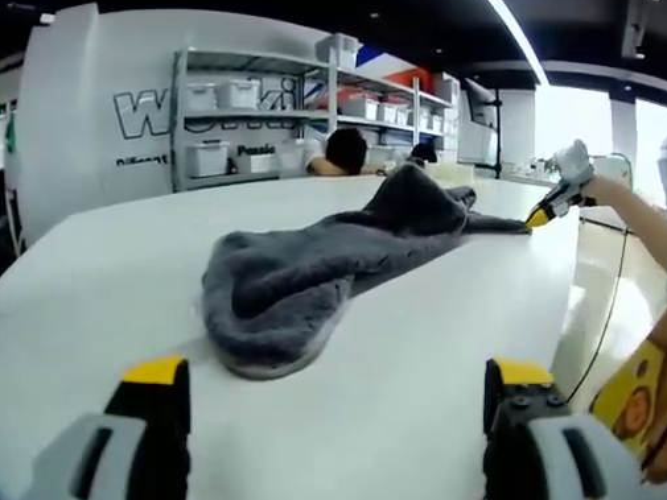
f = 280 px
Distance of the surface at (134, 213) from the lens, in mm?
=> 716 mm
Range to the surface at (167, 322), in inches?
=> 8.6 in
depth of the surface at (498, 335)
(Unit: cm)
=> 19.6 cm
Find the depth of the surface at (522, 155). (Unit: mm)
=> 4568 mm
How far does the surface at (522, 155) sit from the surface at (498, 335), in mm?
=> 6115 mm
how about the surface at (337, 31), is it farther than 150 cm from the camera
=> Yes
